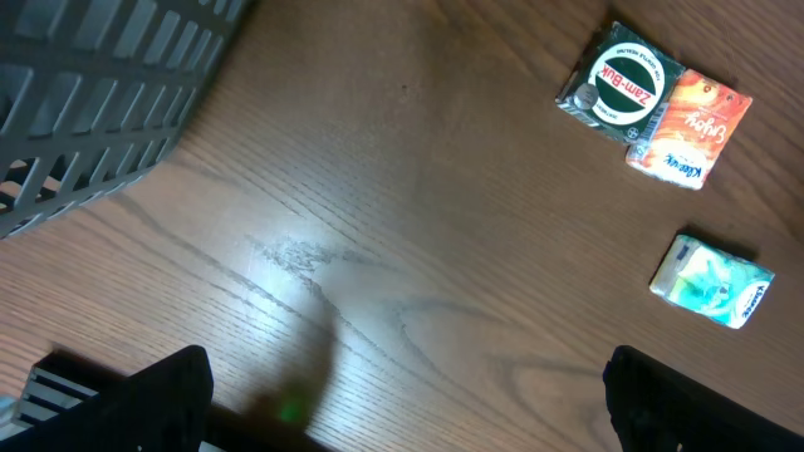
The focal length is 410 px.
Is the teal packet seen at (707, 281)'s width under 9 cm? Yep
Need depth of the teal packet seen at (707, 281) from the camera. 31.8 cm, roughly.
